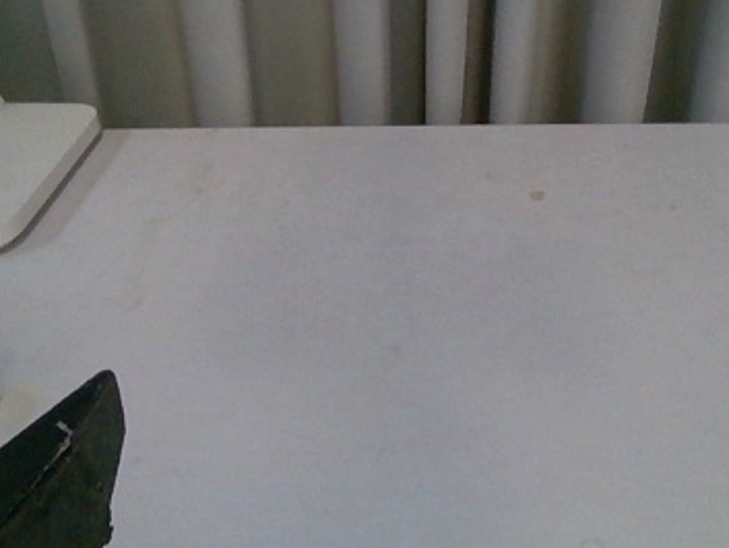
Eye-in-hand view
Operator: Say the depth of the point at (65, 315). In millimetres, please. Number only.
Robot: 405
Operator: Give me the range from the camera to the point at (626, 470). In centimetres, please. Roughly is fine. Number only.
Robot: 31
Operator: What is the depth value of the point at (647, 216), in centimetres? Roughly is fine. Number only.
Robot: 46
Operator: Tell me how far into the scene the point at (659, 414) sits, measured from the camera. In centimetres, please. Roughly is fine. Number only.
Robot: 34
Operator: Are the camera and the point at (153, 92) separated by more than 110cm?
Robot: no
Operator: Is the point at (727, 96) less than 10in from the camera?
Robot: no
